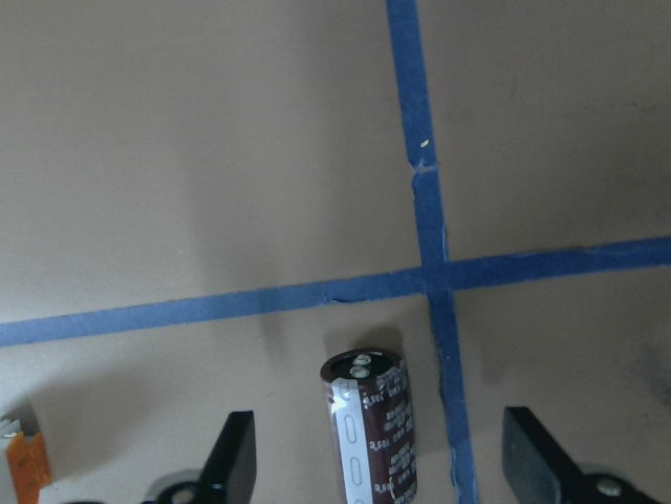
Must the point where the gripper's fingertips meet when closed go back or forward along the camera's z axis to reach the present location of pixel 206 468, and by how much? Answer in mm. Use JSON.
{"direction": "back", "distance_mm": 44}

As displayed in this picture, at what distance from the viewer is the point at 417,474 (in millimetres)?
196

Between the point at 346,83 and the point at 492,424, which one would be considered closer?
the point at 346,83

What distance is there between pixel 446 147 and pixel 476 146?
0.034 ft

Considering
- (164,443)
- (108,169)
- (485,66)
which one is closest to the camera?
(485,66)

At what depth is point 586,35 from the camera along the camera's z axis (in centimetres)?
15.6

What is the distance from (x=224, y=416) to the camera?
0.199m

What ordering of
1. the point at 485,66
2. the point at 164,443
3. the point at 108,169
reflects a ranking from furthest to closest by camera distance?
the point at 164,443
the point at 108,169
the point at 485,66

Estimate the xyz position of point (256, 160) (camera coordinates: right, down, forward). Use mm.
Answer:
(-30, -33, 175)

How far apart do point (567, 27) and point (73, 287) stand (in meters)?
0.203

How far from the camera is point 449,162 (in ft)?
0.553

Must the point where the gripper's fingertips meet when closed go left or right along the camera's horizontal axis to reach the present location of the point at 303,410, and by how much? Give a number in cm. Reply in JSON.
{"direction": "left", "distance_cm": 2.7}

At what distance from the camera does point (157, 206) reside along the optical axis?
18.3cm

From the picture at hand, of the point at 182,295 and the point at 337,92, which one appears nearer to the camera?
the point at 337,92

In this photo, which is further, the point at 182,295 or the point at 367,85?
the point at 182,295

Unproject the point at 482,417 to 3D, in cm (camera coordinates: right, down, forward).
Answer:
(5.5, 6.4, 18.7)

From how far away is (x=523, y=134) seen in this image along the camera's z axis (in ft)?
0.539

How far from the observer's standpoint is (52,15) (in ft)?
0.565

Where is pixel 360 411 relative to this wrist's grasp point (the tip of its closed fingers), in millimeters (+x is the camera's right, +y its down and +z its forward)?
(-5, -6, 0)

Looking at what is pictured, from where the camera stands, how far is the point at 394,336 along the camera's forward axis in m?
0.184

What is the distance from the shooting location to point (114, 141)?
0.179 m

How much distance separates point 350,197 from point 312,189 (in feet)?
0.046

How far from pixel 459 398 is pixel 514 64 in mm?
122

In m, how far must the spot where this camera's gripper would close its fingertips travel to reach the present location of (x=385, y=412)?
0.006

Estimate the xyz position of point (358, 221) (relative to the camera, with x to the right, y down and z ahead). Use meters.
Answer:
(0.007, -0.011, 0.176)

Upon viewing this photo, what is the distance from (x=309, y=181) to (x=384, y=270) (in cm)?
4.2

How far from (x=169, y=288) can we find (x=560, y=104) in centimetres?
15.6
